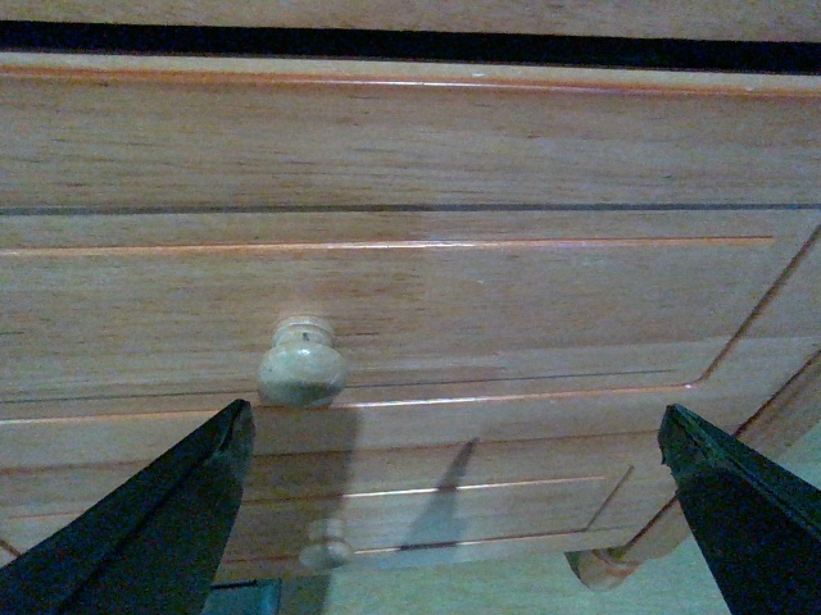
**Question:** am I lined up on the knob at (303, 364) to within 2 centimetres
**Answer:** No

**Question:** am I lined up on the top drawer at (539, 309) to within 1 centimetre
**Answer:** No

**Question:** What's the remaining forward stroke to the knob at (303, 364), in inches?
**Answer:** Estimated 1.2 inches.

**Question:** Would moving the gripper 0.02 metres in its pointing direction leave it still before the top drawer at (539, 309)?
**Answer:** Yes

